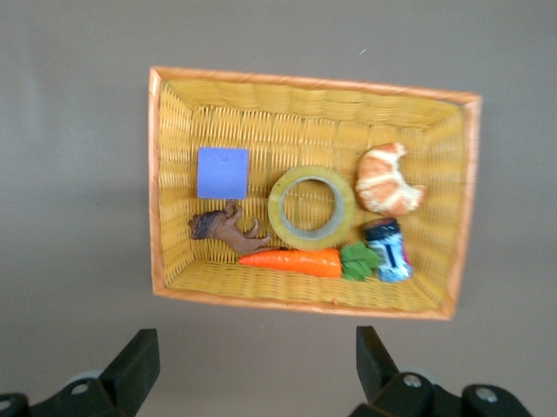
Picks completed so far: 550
<question>Give the depth of the brown toy animal at x=224, y=229 relative to the camera. Use cm.</question>
<answer>45.3 centimeters</answer>
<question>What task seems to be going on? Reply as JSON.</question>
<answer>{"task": "picking items from or placing items into a basket"}</answer>
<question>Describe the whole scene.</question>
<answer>A rectangular wicker basket with a light brown rim sits on a plain grey surface, seen from above. Inside are a blue-purple block, a roll of yellowish tape, a croissant, an orange carrot with a green top, a brown animal figure and a small blue and white container. Two black gripper fingers show at the bottom of the view.</answer>
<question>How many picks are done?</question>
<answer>550 picks have been completed.</answer>
<question>Looking at this photo, is point x=163, y=91 farther from the camera than point x=16, y=143? Yes or no?</question>
<answer>No</answer>
<question>depth of point x=157, y=261
Use cm.</question>
<answer>42.5 centimeters</answer>
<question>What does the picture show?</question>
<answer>A yellow wicker basket on a grey surface holds a blue-purple block, a roll of tape, a toy croissant, a toy carrot, a brown toy animal and a small blue can-like item.</answer>
<question>What is the distance between the camera and the small can at x=391, y=253 in cm?</question>
<answer>43.9 centimeters</answer>
